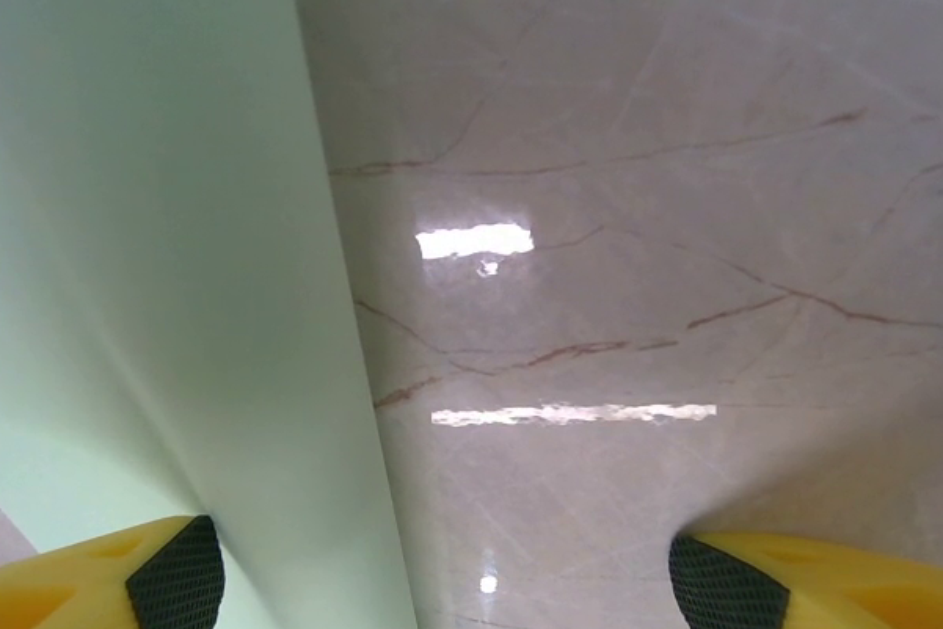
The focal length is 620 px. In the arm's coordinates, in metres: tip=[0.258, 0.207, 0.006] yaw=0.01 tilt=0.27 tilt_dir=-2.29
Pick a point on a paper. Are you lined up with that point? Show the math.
Paper: at (141, 248)
Where the gripper would land: (459, 527)
Error right in the image ≈ -0.035 m
Error up in the image ≈ 0.049 m
Image right, in the arm's axes = (cos(yaw), sin(yaw)) = (cos(0.01), sin(0.01)) = (1.000, 0.010)
Image up, in the arm's axes = (-sin(yaw), cos(yaw)) = (-0.010, 1.000)
Move = error right * image right + error up * image up = -0.035 * (1.000, 0.010) + 0.049 * (-0.010, 1.000) = (-0.035, 0.049) m
Target = tip + move = (0.258, 0.207) + (-0.035, 0.049) = (0.223, 0.256) m
Distance to move = sqrt((-0.035)^2 + 0.049^2) = 0.060 m
Lined up (within 0.02 m)? 0.060 >= 0.02, so no
